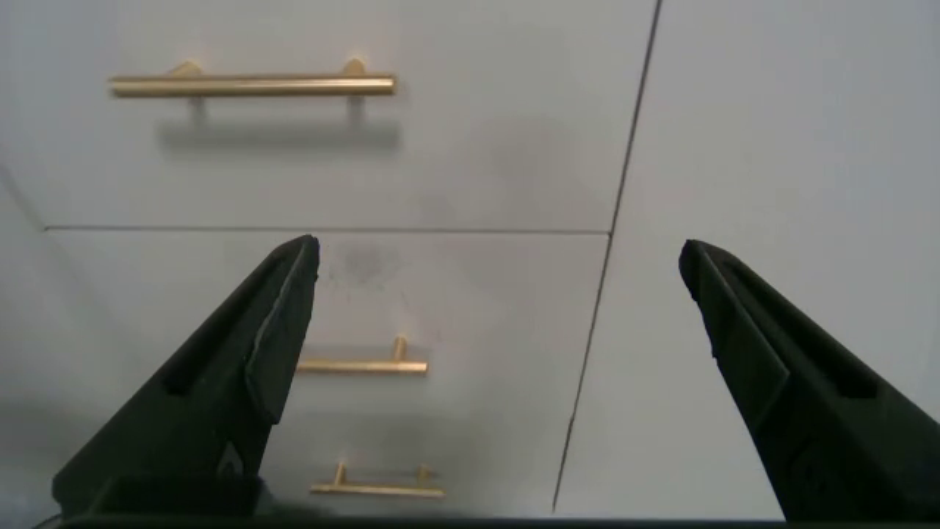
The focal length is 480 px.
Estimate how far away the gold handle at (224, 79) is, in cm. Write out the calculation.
True size: about 13.4 cm
Opposite edges: (109, 82), (395, 77)
Size in the image = sqrt((395 - 109)^2 + (82 - 77)^2) = 286 px
Depth = focal length * true size / size in the image = 480 * 13.4 / 286 = 22.5 cm
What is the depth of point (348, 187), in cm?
29.8
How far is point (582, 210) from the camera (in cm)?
31.0
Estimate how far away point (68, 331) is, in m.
0.40
